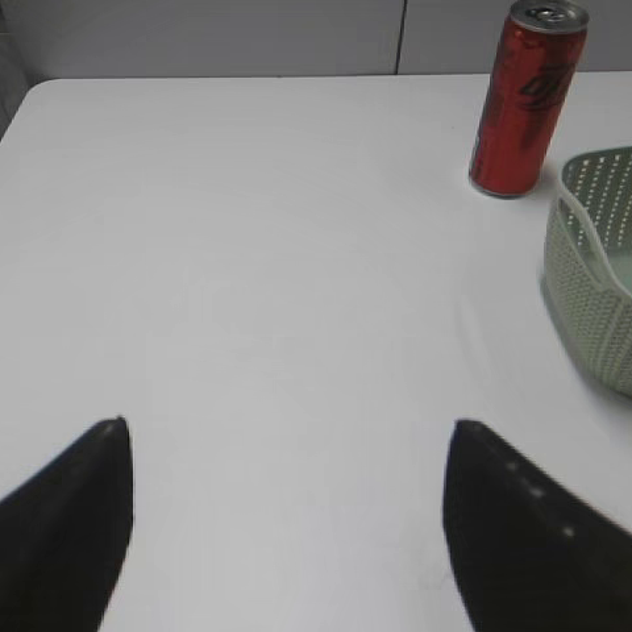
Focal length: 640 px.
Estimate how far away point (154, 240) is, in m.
0.517
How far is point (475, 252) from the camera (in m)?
0.499
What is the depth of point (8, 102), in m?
1.161
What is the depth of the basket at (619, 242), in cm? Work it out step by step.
True size ≈ 16.2 cm
Edges: (619, 149), (619, 390)
Apparent size = 390 − 149 = 241 px
Distance from the camera = focal length × true size / apparent size = 640 × 16.2 / 241 = 43.0 cm
